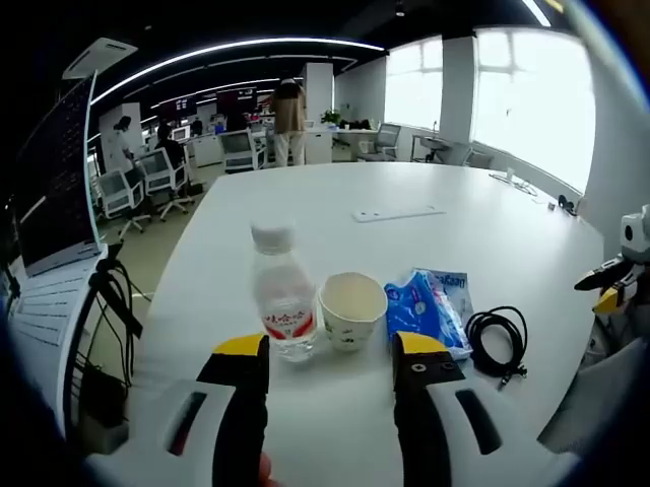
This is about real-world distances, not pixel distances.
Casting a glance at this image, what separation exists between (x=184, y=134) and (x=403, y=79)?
4.051 meters

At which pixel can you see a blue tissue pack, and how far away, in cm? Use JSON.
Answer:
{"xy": [429, 307], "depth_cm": 24.3}

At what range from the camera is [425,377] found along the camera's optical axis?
2.53 inches

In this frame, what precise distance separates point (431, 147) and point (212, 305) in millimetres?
3190

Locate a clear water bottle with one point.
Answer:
(281,292)

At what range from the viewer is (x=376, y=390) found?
0.190 meters

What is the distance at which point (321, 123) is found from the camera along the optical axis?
3.358m

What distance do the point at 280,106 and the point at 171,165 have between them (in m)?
1.436

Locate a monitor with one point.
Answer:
(55, 183)

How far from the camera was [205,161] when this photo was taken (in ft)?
14.225

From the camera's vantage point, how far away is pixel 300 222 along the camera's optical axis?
0.500 metres

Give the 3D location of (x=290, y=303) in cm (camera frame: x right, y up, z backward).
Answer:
(-3.2, -4.9, -16.2)

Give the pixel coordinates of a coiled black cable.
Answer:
[495,340]

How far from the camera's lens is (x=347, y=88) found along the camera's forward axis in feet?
17.411

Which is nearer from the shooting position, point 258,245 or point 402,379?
point 402,379

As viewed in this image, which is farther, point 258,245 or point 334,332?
point 334,332

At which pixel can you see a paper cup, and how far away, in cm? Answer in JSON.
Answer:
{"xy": [352, 309], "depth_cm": 24.4}

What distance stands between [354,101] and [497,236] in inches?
239.40

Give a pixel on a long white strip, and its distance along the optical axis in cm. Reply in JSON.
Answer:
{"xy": [397, 214], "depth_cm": 54.2}

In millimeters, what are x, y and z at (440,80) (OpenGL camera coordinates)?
(1743, 2592, -2378)

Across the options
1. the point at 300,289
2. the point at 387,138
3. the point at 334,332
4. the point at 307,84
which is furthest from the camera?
the point at 307,84

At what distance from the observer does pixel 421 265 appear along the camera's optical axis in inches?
14.61

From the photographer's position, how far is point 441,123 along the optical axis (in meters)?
2.593
